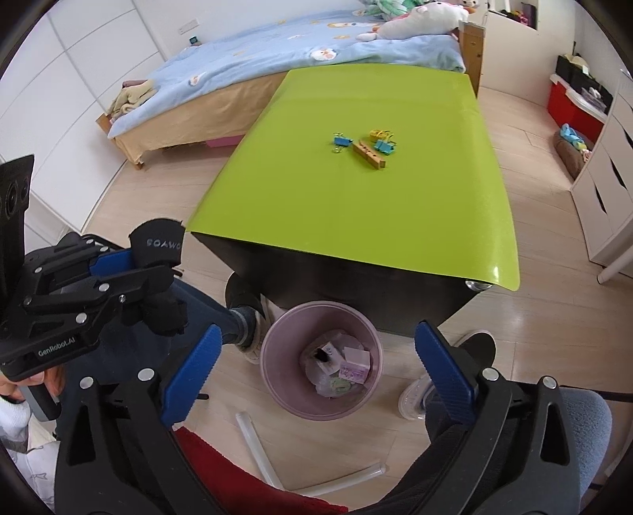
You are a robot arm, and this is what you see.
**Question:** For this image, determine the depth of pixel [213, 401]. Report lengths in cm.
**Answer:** Maybe 56.2 cm.

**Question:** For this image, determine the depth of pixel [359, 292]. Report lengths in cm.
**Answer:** Maybe 34.4 cm.

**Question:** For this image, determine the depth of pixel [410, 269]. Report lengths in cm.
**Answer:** Maybe 23.4 cm.

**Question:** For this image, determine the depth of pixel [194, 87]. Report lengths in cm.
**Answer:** Maybe 69.2 cm.

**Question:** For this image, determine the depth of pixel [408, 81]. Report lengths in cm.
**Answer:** Maybe 41.9 cm.

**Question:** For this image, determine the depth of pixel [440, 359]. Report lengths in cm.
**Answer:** Maybe 8.3 cm.

